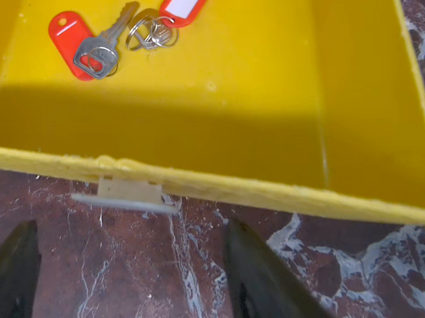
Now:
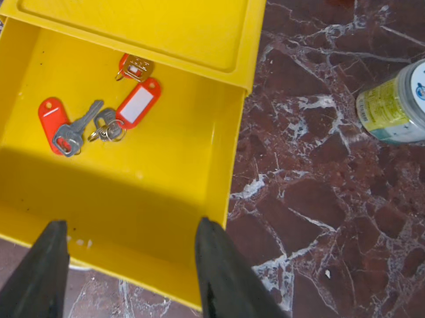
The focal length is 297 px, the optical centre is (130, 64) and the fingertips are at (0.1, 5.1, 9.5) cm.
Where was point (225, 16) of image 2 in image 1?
out of view
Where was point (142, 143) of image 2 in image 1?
[205, 43]
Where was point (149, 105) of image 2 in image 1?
out of view
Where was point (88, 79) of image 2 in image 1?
out of view
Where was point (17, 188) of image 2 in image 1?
[28, 136]
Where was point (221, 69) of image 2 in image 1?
out of view
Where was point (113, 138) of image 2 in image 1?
[162, 44]
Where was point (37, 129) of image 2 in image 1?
[50, 54]
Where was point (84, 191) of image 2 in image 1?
[131, 122]
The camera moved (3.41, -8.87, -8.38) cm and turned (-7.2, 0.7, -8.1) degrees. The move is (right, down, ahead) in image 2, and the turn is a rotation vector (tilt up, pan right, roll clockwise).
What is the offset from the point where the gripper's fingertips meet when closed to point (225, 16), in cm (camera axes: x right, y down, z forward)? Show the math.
Same point in image 1: out of view, so can't triangulate
Depth by eye: about 21.5 cm
Right of the camera: about 6.8 cm
Down from the camera: about -3.3 cm
Offset = (right, down, depth) - fingertips = (6.8, -3.3, 21.5) - (0.1, 5.1, 9.5) = (6.7, -8.4, 12.0) cm
Between the fingers? no
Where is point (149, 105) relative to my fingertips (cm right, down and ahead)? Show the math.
Same point in image 1: out of view, so can't triangulate
Depth by eye: about 26.0 cm
Right of the camera: about 1.7 cm
Down from the camera: about 3.3 cm
Offset = (right, down, depth) - fingertips = (1.7, 3.3, 26.0) - (0.1, 5.1, 9.5) = (1.6, -1.8, 16.5) cm
Between the fingers? no
